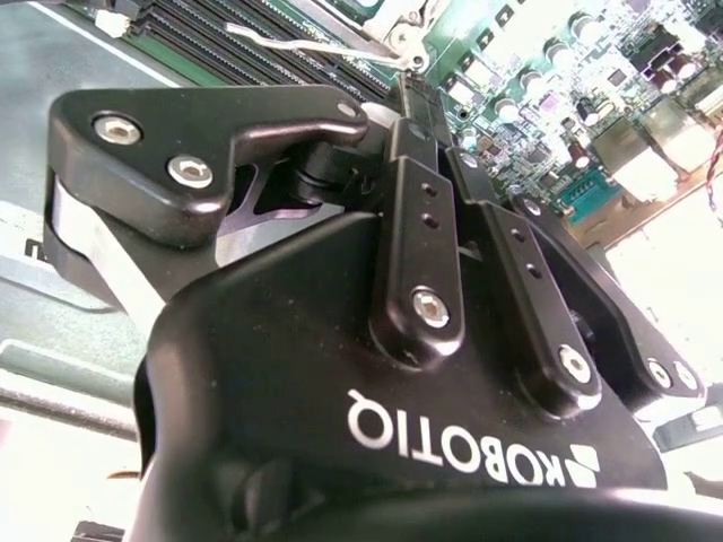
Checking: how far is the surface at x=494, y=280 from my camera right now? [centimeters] Around 8.4 centimeters
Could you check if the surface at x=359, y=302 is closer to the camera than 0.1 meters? Yes
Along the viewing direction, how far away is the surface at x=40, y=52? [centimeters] Around 15.7 centimeters
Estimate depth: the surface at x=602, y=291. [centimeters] Around 9.6 centimeters
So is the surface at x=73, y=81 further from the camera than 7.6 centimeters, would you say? Yes
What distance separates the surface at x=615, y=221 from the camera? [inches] Around 8.3 inches
